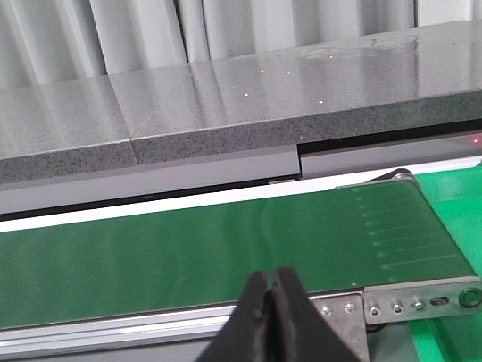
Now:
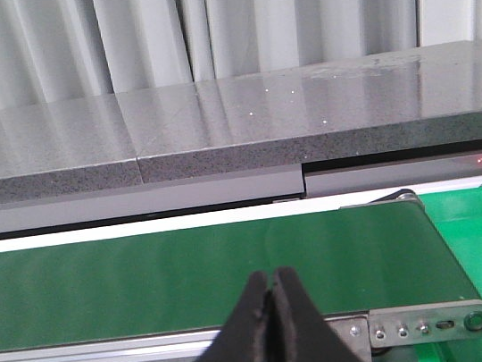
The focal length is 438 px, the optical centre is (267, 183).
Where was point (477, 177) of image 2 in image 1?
[475, 157]
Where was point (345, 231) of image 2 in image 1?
[341, 210]
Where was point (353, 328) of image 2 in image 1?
[348, 305]
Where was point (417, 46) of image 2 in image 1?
[414, 26]
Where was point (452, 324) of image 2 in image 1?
[447, 301]
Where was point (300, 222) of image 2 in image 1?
[296, 201]
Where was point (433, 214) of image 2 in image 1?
[429, 193]
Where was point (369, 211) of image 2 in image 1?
[365, 190]
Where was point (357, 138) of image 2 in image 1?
[353, 119]
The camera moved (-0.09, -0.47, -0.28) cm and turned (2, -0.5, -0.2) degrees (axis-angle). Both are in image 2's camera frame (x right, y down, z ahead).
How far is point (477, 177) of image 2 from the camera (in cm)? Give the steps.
In image 1: (475, 157)
Lens distortion: small
Corrected for the turn = (475, 157) rotated by (-2, 0.5, 0.2) degrees = (479, 173)
Disparity in y = 173 - 177 = -4 px, too small to triangulate
Depth by eye ≈ 61.1 cm
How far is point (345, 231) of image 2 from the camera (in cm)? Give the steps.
In image 1: (341, 210)
Lens distortion: small
Corrected for the turn = (341, 210) rotated by (-2, 0.5, 0.2) degrees = (345, 226)
Disparity in y = 226 - 231 = -5 px, too small to triangulate
Depth by eye ≈ 39.3 cm
